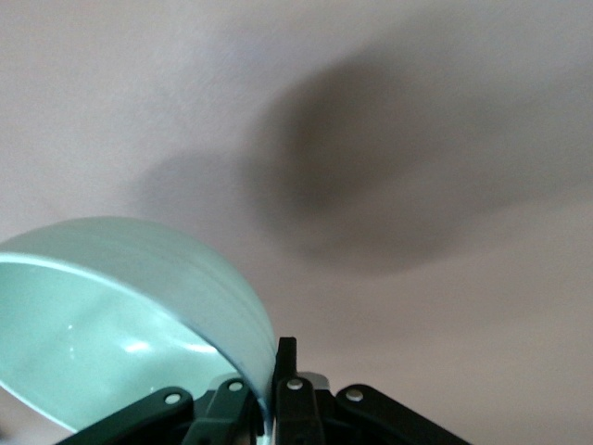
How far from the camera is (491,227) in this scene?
0.688ft

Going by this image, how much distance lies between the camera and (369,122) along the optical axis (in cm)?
19.5

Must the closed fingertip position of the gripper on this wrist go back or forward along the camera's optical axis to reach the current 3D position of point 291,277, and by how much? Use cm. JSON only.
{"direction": "forward", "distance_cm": 11.0}

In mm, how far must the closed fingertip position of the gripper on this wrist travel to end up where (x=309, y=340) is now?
152

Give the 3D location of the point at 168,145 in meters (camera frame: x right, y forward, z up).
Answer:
(-0.087, 0.238, 0.053)

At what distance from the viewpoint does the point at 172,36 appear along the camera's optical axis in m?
0.198

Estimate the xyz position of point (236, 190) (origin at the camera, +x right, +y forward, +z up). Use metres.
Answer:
(-0.042, 0.244, 0.023)

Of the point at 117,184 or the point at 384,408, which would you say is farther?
the point at 117,184

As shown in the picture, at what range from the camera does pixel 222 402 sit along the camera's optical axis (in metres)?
0.108

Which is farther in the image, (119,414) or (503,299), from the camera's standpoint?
(503,299)

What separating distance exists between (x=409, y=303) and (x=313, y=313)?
76 millimetres

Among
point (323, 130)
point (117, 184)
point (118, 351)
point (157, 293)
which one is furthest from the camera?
point (117, 184)

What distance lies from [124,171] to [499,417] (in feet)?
1.181

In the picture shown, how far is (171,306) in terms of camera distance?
9.8 cm

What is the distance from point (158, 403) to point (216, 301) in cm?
3.4

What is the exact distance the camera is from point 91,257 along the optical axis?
10.0cm

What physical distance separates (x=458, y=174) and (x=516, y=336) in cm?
13.3

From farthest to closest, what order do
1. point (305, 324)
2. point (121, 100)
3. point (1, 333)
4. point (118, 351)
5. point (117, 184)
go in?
point (305, 324), point (117, 184), point (121, 100), point (118, 351), point (1, 333)

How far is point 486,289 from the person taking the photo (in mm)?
234

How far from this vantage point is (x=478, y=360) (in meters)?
0.270

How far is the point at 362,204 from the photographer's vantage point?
0.734ft

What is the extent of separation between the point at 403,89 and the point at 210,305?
0.144 m

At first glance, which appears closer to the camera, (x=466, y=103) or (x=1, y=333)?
(x=1, y=333)

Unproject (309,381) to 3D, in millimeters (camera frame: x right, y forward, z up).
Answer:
(4, 122, -54)

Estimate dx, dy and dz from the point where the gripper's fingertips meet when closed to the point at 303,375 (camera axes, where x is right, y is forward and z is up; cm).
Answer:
(1.3, -2.8, 0.2)

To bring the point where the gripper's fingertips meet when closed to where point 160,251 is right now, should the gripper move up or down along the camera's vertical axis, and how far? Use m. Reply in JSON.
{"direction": "up", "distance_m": 0.051}

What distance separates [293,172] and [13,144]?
0.224 metres
